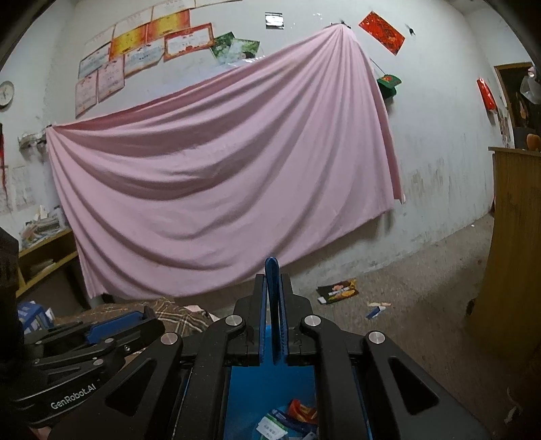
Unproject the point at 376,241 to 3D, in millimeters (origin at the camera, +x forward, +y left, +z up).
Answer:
(1096, -630, -91)

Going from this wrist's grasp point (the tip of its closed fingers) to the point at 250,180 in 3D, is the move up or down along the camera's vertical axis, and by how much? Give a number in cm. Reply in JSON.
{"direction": "up", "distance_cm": 23.1}

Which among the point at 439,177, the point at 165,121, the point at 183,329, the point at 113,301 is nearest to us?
the point at 183,329

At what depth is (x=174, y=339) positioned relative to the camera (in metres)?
0.064

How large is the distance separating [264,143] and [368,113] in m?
0.551

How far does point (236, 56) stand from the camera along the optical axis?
0.774 metres

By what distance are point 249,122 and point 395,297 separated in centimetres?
108.9

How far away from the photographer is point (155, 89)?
0.766 m

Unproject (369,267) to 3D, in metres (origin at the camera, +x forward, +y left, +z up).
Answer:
(1.137, -0.608, -0.254)

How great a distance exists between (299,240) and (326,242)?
134 mm

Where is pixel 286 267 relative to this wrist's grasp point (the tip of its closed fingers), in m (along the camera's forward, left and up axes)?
(0.936, -0.095, -0.180)

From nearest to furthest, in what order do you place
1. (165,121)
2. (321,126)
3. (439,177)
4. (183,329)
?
(183,329), (165,121), (321,126), (439,177)

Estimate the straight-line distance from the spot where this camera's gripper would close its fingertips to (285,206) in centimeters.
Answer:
79.6

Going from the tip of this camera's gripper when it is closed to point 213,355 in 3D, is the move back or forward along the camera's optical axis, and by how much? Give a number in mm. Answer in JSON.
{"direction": "back", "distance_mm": 70}

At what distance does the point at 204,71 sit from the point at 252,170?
58.1 cm

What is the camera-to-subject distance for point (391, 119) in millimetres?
927

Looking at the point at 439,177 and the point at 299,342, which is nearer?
the point at 299,342

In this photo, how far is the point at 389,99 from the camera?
89.5 centimetres

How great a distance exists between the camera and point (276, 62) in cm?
77.3

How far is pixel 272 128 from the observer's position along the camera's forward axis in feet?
2.766

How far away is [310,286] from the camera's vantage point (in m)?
1.117

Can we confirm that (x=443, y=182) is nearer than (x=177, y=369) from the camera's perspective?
No

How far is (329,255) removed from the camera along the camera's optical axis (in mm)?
1081

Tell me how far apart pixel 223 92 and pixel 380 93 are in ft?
2.565

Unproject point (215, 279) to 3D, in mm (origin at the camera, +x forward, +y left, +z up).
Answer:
(913, 242, -245)

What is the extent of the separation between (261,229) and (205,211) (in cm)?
26.5

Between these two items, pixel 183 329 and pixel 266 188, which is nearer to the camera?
pixel 183 329
